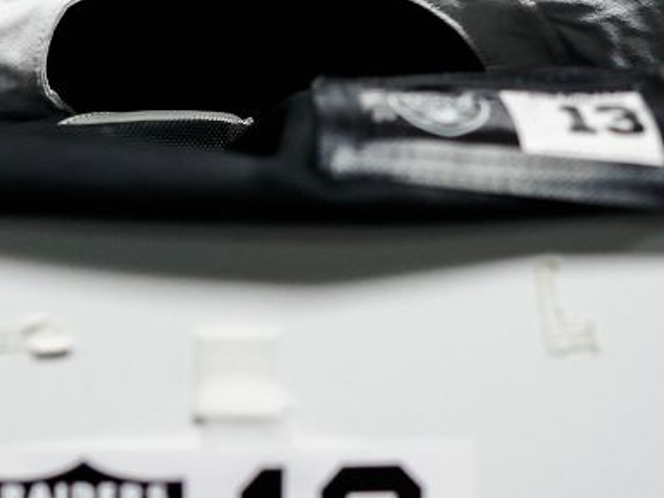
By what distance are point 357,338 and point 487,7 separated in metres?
0.16

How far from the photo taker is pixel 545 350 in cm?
43

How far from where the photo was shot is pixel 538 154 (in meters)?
0.42

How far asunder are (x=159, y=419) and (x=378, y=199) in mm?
92

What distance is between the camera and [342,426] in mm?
423

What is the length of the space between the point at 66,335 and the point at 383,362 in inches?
3.7

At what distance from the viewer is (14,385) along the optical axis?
0.41 meters

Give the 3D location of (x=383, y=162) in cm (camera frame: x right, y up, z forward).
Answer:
(1, 3, 41)

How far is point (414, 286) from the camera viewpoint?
1.39 feet

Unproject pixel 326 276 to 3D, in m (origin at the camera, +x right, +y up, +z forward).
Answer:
(0.00, -0.01, 0.42)

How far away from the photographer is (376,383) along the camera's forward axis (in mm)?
424

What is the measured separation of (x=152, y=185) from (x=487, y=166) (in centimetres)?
10

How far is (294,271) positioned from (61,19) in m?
0.16

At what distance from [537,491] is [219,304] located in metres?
0.11

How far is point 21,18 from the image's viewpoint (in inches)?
20.1

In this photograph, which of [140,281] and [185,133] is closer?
[140,281]

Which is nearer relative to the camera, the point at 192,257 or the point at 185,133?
the point at 192,257

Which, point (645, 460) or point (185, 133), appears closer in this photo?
point (645, 460)

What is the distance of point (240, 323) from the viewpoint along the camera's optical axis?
42cm

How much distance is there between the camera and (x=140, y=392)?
0.42 m

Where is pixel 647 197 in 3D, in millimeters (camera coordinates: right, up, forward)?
(92, 16, 417)
